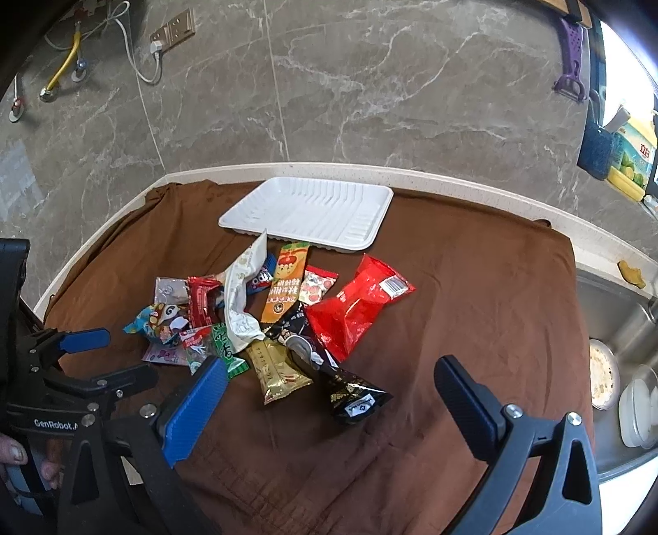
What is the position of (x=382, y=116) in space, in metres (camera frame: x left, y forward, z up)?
(-0.097, 0.381, 0.309)

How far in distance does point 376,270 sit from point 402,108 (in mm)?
320

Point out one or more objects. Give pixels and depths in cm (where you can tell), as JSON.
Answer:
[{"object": "gold packet", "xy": [276, 371], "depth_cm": 23.5}, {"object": "red bag", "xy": [354, 309], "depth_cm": 25.5}, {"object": "sink", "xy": [617, 329]}, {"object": "black packet", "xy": [350, 395], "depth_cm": 19.8}, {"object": "brown cloth", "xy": [473, 288], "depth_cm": 30.2}, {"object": "marble wall", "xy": [329, 82], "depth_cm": 35.6}]

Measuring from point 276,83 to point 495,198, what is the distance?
19.36 inches

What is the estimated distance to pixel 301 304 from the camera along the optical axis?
10.28 inches

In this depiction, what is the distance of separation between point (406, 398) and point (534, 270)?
1.015 ft

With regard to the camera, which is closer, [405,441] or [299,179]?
[405,441]

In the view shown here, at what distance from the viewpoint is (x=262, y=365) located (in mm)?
242

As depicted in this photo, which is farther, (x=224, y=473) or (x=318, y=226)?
(x=318, y=226)

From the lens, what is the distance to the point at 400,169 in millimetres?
447

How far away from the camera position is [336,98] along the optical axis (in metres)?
0.377

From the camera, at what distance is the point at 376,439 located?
0.637 feet

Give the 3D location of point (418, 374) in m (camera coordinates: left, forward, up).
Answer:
(-0.090, 0.234, -0.091)

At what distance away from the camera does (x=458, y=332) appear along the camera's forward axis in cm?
26.2

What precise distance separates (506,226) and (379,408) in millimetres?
410

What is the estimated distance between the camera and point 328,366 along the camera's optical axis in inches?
8.47

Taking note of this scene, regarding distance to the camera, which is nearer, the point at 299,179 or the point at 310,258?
the point at 310,258

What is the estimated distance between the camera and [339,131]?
0.428m
